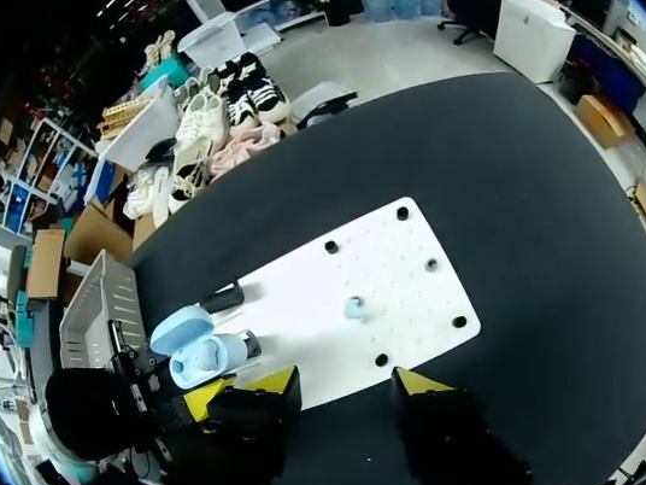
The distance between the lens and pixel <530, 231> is 8.5 inches.
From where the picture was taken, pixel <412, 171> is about 10.9 inches away.
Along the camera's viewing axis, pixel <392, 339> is 8.5 inches out.
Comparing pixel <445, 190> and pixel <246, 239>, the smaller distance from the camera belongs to pixel <445, 190>.
